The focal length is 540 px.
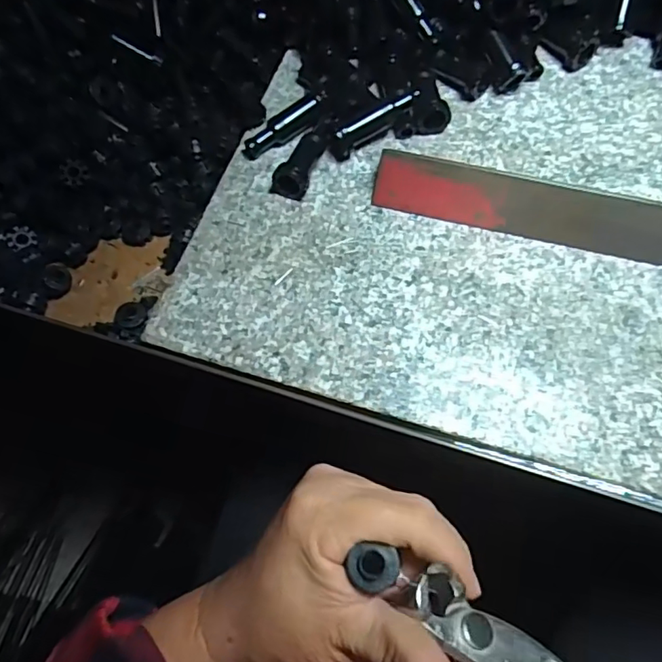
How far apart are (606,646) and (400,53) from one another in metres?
0.481

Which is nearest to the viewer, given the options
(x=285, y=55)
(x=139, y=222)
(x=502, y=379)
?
(x=502, y=379)

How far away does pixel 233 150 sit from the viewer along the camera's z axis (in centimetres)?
38.8

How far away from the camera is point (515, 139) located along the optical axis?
38.6 cm

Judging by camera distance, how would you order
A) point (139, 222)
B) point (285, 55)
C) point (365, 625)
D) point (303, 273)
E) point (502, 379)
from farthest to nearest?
point (285, 55) → point (139, 222) → point (303, 273) → point (502, 379) → point (365, 625)

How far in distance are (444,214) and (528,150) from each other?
3.37 inches

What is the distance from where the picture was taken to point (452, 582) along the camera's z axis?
196 mm

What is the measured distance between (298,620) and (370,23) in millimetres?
388

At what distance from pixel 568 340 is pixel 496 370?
0.049 m

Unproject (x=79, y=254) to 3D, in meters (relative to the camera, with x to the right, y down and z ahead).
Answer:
(-0.173, -0.053, 0.374)

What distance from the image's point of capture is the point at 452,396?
30.7 cm

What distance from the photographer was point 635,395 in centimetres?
30.4

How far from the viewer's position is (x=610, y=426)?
0.297 metres

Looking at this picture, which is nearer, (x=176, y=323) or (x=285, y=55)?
(x=176, y=323)

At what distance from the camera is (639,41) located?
424 millimetres

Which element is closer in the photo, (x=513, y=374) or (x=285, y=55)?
(x=513, y=374)

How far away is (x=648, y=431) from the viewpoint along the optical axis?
0.295 m

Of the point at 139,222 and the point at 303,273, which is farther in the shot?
the point at 139,222

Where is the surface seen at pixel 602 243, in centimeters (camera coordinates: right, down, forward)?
(17.2, -5.6, 34.3)

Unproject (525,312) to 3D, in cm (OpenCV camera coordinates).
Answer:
(11.7, -1.1, 32.7)

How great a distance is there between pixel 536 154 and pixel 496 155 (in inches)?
1.08

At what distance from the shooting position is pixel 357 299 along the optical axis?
335 mm

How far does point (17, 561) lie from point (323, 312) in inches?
39.57
